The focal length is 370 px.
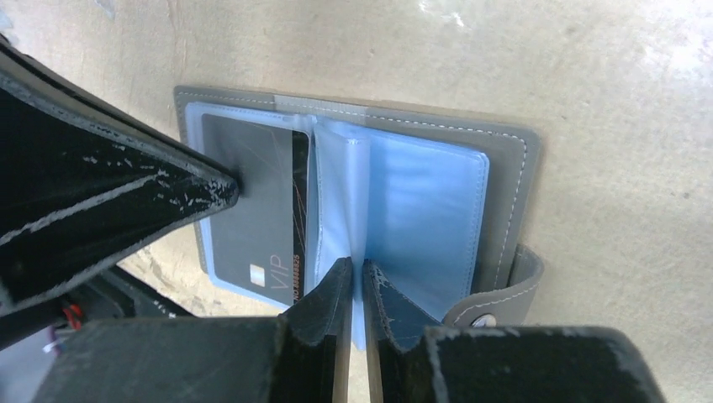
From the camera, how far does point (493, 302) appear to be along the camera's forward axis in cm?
11.1

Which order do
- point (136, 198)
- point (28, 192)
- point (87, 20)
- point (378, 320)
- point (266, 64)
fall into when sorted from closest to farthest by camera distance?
point (378, 320), point (28, 192), point (136, 198), point (266, 64), point (87, 20)

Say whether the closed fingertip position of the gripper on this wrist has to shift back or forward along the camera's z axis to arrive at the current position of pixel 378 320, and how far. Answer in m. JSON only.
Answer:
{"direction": "back", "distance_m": 0.065}

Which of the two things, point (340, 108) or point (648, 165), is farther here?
point (340, 108)

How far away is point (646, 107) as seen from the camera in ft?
0.32

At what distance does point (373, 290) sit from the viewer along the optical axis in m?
0.10

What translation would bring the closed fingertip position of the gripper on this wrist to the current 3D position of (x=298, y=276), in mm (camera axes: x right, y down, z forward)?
(-29, 7, 24)

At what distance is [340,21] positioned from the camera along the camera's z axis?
12.9cm

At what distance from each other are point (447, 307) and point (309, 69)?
0.10m

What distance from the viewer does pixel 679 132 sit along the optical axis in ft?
0.32

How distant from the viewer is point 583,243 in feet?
0.39

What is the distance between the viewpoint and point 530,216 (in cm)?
12.2

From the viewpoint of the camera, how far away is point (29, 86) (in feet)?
0.29

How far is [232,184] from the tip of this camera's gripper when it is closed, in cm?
6.4

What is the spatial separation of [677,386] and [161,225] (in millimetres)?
188

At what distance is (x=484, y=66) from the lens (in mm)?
113

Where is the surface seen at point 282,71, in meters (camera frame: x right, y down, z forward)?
(-0.033, -0.055, 0.147)

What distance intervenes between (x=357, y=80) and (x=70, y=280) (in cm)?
11.5

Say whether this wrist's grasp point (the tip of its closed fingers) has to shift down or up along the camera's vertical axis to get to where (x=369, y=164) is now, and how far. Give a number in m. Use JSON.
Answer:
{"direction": "up", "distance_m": 0.042}

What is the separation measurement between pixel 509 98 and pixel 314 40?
74 mm

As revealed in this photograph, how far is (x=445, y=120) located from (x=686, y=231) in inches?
3.06

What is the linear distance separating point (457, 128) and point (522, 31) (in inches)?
1.33

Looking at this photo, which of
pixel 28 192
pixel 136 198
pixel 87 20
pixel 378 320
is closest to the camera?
pixel 378 320

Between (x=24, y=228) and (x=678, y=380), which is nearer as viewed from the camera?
(x=24, y=228)

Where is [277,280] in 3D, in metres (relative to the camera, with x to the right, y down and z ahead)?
(-0.042, 0.036, 0.181)

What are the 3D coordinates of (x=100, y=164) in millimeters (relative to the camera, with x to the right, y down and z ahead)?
(-83, -13, 114)

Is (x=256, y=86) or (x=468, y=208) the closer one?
(x=468, y=208)
